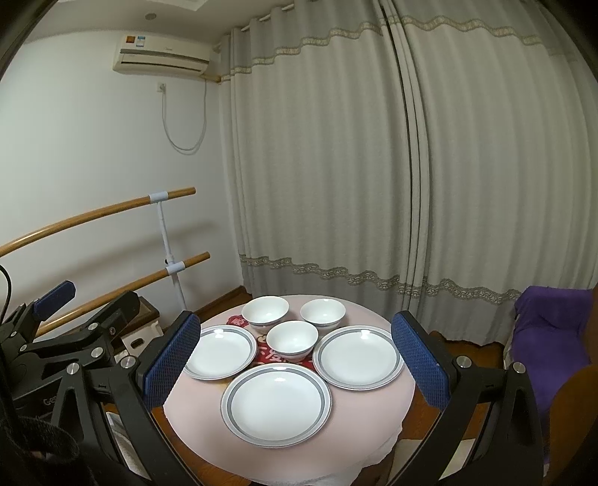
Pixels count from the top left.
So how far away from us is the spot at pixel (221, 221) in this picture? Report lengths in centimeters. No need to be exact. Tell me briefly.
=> Roughly 202cm.
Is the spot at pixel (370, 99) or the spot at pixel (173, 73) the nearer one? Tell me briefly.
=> The spot at pixel (370, 99), I think.
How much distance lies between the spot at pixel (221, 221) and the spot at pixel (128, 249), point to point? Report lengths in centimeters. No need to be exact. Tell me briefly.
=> I get 90cm.
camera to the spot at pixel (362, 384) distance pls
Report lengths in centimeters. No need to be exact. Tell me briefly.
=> The depth is 38cm.
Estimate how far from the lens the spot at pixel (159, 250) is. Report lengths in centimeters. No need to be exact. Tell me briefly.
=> 151cm from the camera.
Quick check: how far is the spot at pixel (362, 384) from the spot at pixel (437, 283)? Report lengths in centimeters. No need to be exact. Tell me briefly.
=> approx 104cm
